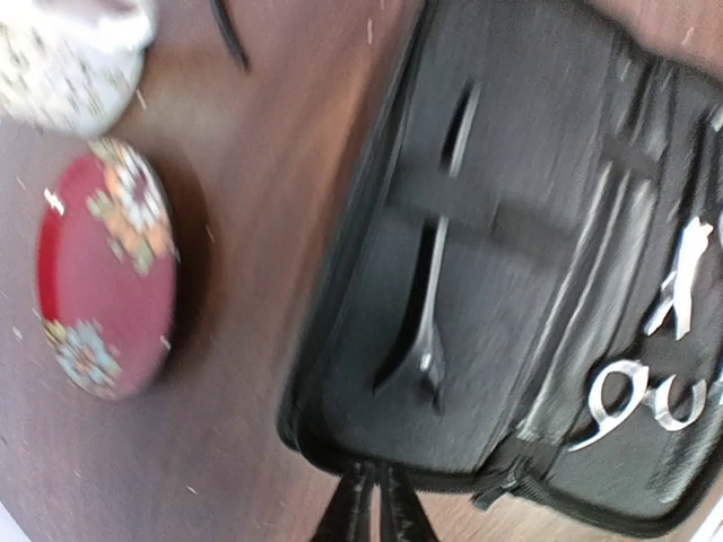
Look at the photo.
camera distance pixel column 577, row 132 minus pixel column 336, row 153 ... -36 mm.
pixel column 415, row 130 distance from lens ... 145 mm.
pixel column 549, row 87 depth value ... 133 mm.
